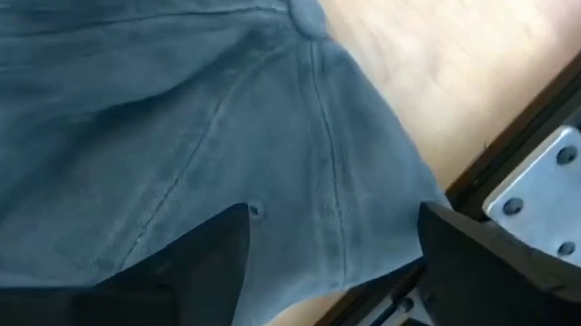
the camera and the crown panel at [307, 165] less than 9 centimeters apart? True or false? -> false
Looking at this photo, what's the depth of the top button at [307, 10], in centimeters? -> around 12.5 centimeters
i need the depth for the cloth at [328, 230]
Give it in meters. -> around 0.140 meters
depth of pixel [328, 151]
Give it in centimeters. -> around 13.6 centimeters
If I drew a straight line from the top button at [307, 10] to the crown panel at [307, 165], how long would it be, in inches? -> around 2.2 inches
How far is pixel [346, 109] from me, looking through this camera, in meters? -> around 0.134 meters
